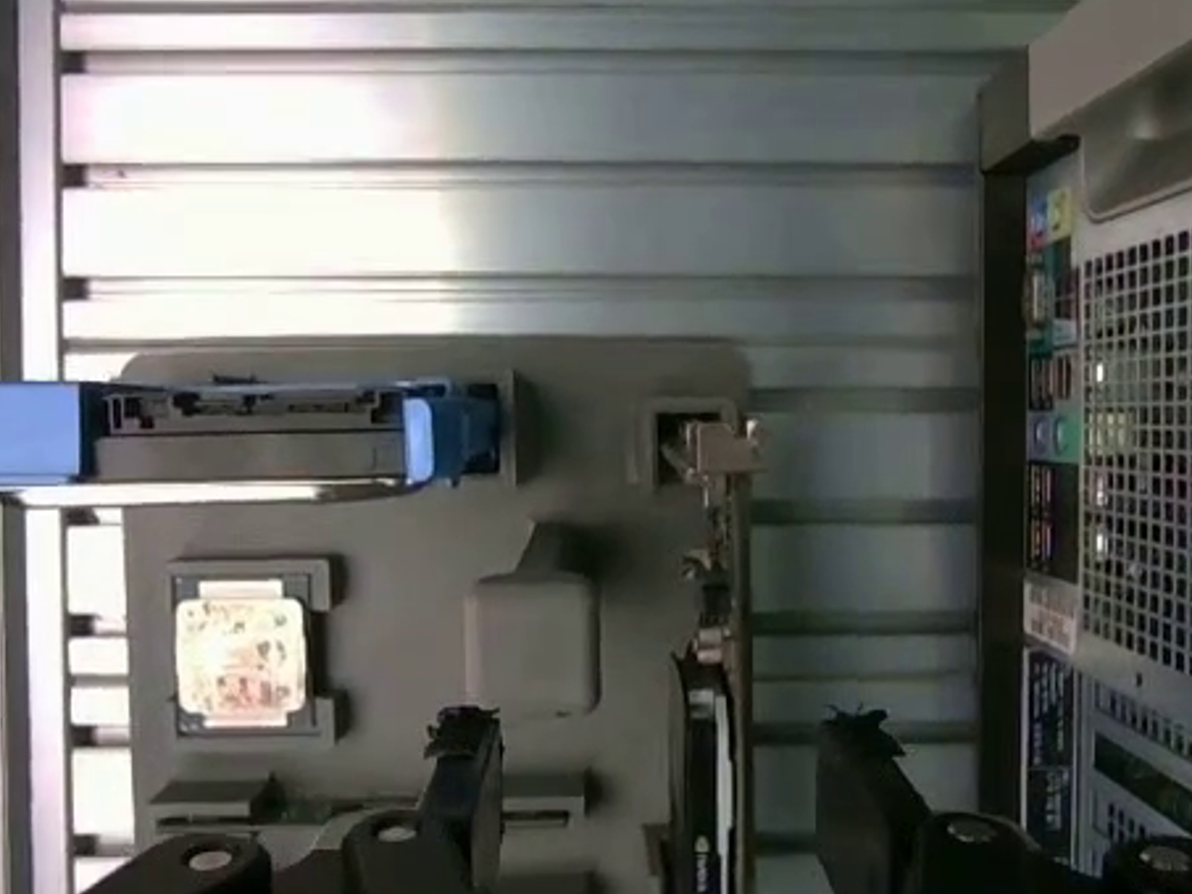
the square metal CPU socket at [246, 613] breadth:
4.9cm
the square metal CPU socket at [246, 613] camera distance:
34.6cm
